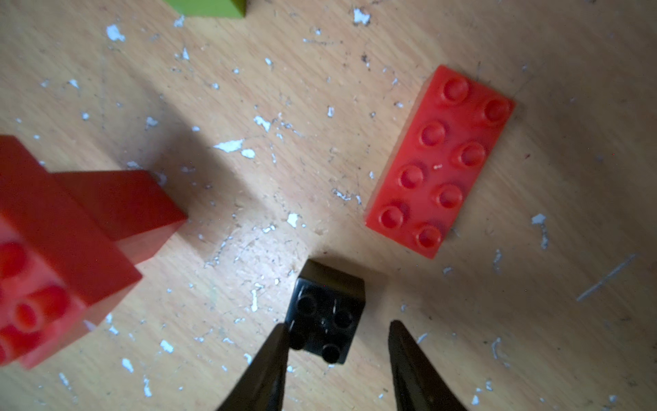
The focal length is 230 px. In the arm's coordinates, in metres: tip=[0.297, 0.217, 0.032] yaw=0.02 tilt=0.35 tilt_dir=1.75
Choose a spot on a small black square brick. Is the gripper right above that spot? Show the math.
Small black square brick: pixel (327, 313)
Going straight down, the gripper lands at: (334, 332)
Offset right in the image ≈ -0.003 m
Offset up in the image ≈ 0.007 m
Image right, in the arm's axes = (cos(yaw), sin(yaw)) = (cos(0.02), sin(0.02)) = (1.000, 0.020)
Image up, in the arm's axes = (-sin(yaw), cos(yaw)) = (-0.020, 1.000)
Move = offset right × image right + offset up × image up = -0.003 × (1.000, 0.020) + 0.007 × (-0.020, 1.000) = (-0.003, 0.007) m
Goal = tip + move = (0.297, 0.217) + (-0.003, 0.007) = (0.294, 0.224) m
Length of the move = √((-0.003)² + 0.007²) = 0.008 m
Lined up (within 0.02 m)? 0.008 < 0.02, so yes
